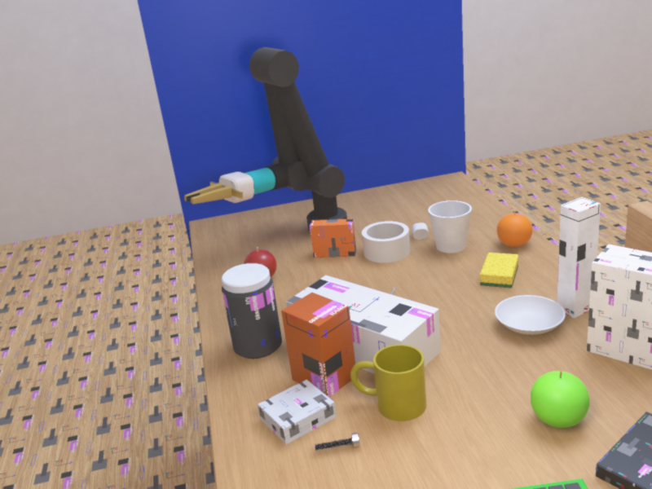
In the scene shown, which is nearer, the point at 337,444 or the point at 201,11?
the point at 337,444

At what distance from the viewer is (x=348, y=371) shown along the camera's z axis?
1.05 metres

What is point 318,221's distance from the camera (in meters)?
1.44

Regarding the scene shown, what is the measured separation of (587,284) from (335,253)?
1.670 ft

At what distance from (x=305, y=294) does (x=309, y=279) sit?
0.713 ft

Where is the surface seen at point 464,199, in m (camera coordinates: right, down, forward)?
(0.326, -0.106, 1.641)

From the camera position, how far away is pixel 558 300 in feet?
3.81

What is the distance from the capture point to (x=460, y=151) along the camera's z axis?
5.854ft

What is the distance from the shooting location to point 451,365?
3.494 feet

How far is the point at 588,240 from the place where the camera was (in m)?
1.10

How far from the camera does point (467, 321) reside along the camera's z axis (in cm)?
117.0

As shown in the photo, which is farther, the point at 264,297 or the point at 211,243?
the point at 211,243

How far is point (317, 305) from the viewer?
1023 mm

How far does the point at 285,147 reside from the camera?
1.47 metres

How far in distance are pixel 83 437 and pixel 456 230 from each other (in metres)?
1.34

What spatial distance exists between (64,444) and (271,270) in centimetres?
110.1

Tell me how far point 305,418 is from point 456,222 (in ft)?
1.88

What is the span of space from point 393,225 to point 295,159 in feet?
0.83

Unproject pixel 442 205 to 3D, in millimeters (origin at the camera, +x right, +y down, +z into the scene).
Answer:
(239, -79, 1429)

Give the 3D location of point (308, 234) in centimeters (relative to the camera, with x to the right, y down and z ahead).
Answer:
(-3.9, -2.3, 155.9)

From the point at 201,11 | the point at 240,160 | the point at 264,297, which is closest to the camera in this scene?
the point at 264,297

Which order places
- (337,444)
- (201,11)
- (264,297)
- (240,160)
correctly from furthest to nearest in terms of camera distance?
1. (240,160)
2. (201,11)
3. (264,297)
4. (337,444)

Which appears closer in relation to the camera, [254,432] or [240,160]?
[254,432]
